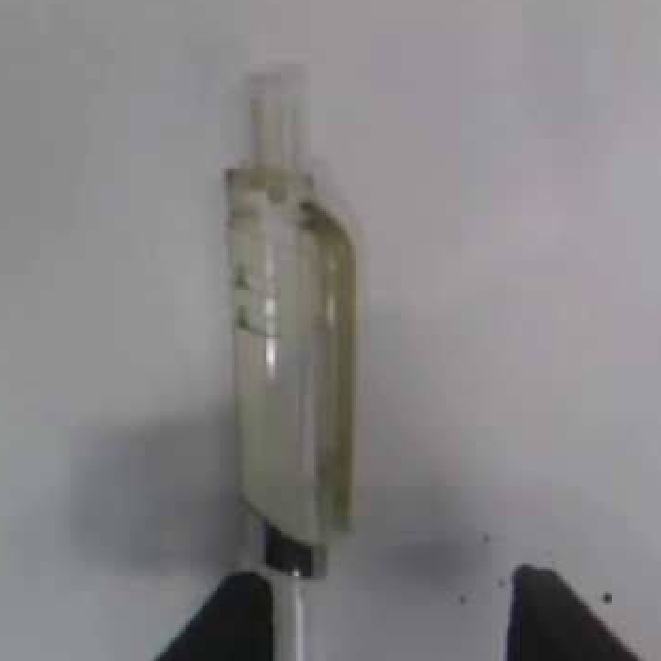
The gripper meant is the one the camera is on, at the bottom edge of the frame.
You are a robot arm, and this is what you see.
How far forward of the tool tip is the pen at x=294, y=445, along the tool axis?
7 mm
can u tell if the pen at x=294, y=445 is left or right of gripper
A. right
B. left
B
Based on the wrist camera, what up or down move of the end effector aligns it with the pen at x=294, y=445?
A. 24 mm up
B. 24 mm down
A
